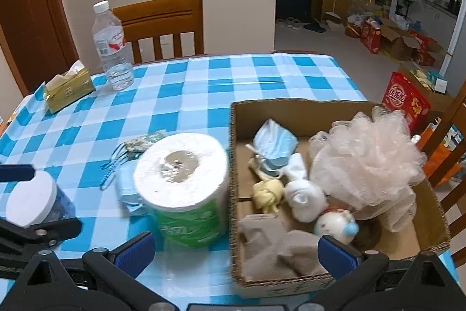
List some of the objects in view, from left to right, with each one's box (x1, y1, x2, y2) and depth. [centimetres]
- jar with white lid: [5, 170, 75, 227], 26.5 cm
- clear plastic water bottle: [92, 1, 134, 91], 47.6 cm
- blue face mask: [116, 160, 147, 215], 31.4 cm
- toilet paper roll: [133, 133, 228, 247], 24.3 cm
- cardboard box: [230, 99, 450, 298], 25.3 cm
- gray cloth: [238, 214, 327, 281], 25.3 cm
- blue face mask: [253, 119, 298, 177], 33.5 cm
- white plush toy: [314, 209, 359, 245], 24.9 cm
- cardboard box: [360, 20, 381, 54], 242.6 cm
- cardboard box: [381, 18, 420, 61], 222.5 cm
- cardboard box: [382, 72, 431, 133], 146.2 cm
- cardboard box: [398, 62, 453, 134], 124.8 cm
- cardboard box: [415, 33, 447, 69], 229.2 cm

